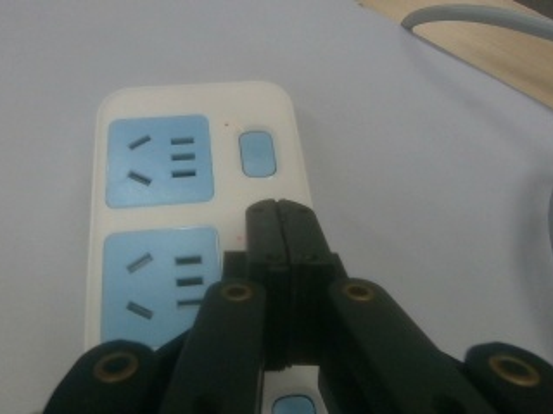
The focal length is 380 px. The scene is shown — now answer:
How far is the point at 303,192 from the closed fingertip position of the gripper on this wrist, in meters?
0.02

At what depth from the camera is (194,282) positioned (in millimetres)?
108

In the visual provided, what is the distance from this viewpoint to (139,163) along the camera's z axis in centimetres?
12.1

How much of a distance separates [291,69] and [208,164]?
0.279 feet

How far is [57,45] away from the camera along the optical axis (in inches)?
6.82

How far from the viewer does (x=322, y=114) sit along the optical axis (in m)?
0.17

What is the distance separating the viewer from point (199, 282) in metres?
0.11

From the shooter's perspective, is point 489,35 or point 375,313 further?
point 489,35

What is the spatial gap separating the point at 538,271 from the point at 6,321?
0.20 meters

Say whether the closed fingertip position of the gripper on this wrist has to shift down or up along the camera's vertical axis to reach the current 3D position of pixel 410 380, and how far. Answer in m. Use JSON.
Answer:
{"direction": "down", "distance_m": 0.016}

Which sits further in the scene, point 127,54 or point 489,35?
point 489,35

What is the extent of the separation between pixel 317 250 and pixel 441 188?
10.7 cm

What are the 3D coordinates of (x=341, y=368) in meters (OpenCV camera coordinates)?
(0.011, 0.027, 0.065)

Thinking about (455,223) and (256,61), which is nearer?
(455,223)

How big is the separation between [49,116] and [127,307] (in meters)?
0.10

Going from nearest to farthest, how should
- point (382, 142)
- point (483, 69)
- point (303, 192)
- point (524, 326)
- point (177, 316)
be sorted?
point (177, 316) < point (303, 192) < point (524, 326) < point (382, 142) < point (483, 69)

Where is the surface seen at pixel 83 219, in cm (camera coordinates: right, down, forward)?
(-7.5, 0.5, 14.1)

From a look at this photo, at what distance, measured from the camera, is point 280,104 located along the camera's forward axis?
139mm

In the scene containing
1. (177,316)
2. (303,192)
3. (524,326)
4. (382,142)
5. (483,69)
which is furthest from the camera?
(483,69)

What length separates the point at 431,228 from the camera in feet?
0.52

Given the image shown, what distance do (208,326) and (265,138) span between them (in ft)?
0.27

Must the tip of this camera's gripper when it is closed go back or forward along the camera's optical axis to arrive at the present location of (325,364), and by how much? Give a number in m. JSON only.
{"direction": "back", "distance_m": 0.039}

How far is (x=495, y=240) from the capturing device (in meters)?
0.16

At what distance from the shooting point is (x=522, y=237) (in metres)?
0.16

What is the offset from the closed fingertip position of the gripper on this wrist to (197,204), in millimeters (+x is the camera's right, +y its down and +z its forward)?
(-24, -7, 5)

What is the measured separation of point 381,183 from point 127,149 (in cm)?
10.3

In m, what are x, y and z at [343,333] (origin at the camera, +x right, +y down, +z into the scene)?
(0.011, 0.021, 0.064)
